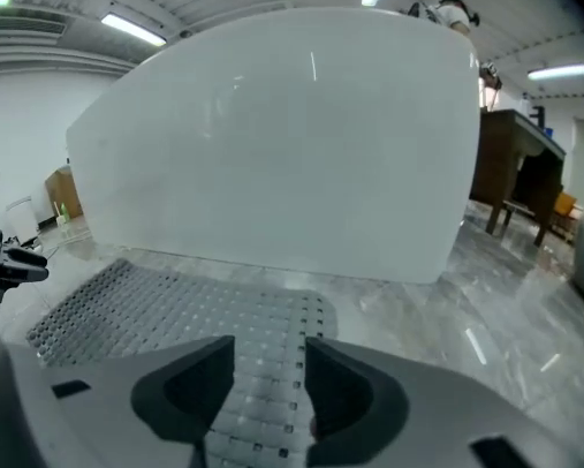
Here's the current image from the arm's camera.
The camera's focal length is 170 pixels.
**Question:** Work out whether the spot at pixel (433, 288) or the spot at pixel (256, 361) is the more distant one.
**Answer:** the spot at pixel (433, 288)

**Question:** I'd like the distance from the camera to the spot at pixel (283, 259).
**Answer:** approximately 15.9 inches

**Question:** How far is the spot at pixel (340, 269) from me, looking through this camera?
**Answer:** approximately 15.1 inches

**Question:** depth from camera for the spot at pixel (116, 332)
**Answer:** approximately 7.9 inches

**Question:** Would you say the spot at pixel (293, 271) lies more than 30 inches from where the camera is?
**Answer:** no

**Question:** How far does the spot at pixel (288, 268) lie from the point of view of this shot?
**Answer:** approximately 16.1 inches

